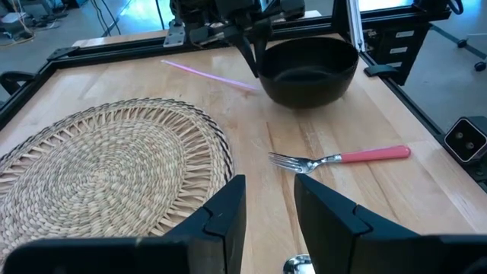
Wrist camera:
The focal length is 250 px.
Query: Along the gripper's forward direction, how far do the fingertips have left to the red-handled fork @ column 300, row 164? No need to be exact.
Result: 0.21 m in the pointing direction.
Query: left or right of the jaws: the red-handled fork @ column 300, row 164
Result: My answer: right.
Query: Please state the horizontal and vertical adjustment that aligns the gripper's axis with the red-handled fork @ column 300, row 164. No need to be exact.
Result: It's 0.06 m to the right and 0.09 m down in the gripper's frame.
